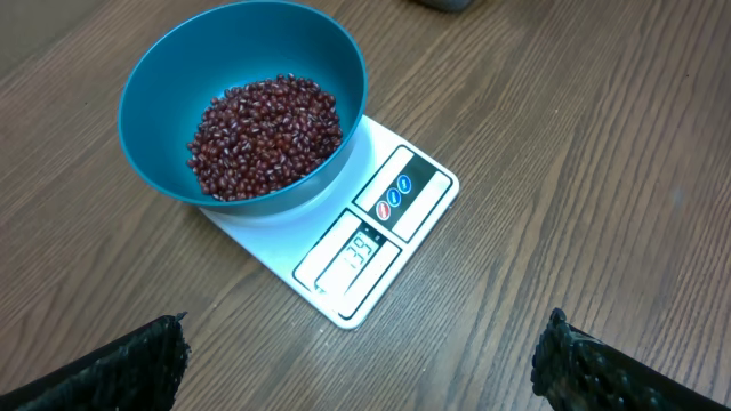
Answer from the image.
Should the hand be moved left or right to match up with the bowl at pixel 154,103?

left

How far are the fingers' ends from the display at pixel 360,251 in inches? Roughly is fine. Just the number.

7

Euclidean distance, fingertips → the scale at pixel 268,247 in inches? Roughly is fine. Just the number.

8

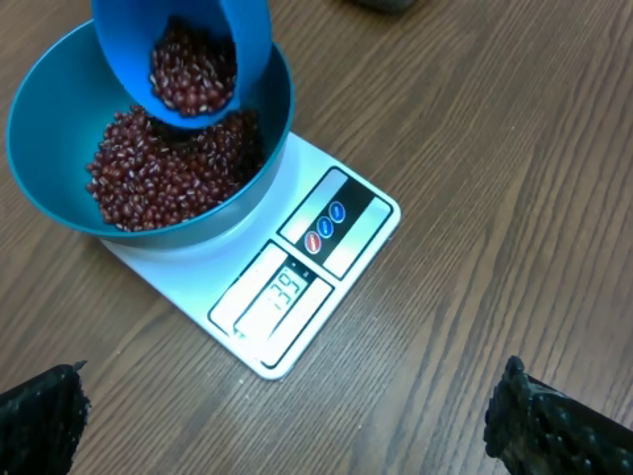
Should the hand be moved left or right to match up with the scoop?

left

How far are the fingers' ends from the beans in inches? Roughly is fine. Just the number.

8

Euclidean distance, fingertips → the bowl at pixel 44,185 in inches? Roughly is fine. Just the number.

9

